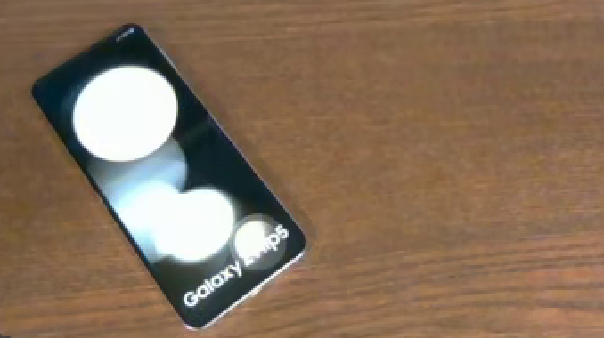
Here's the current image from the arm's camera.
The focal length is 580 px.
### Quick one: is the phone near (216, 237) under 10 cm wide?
yep

